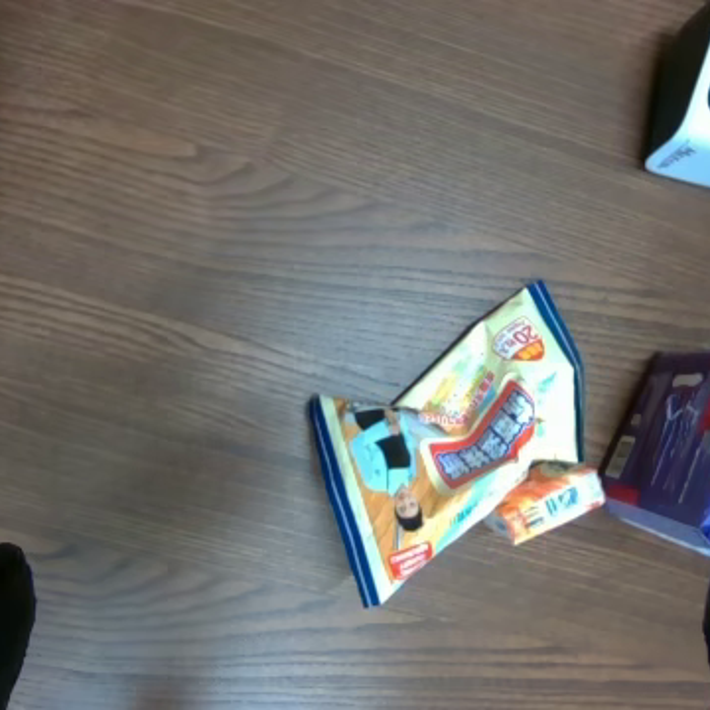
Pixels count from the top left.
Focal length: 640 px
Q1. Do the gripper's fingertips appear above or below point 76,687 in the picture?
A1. In the picture, the gripper's fingertips are above point 76,687.

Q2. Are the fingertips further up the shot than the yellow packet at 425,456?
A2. No.

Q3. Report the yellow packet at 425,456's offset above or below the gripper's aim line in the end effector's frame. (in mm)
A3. In the gripper frame, the vertical correction needed to align with the yellow packet at 425,456 is 171 mm down.

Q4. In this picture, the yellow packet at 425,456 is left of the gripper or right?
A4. With respect to the fingers, the yellow packet at 425,456 is located on the right.

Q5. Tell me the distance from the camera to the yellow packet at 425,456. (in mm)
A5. In this image, the depth of the yellow packet at 425,456 is roughly 420 mm.

